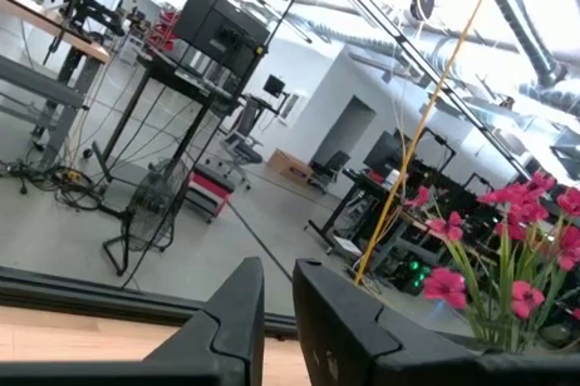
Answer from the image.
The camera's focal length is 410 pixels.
is the gripper right of the blossom seen at [527, 296] no
What's the along-axis gap between the gripper tips and the blossom seen at [527, 296]? Tell me briefly. 22.1 centimeters or so.
In the end effector's frame, where vertically is the blossom seen at [527, 296] compared with the gripper's line of pointing? Tell me briefly. 15.5 centimeters down.
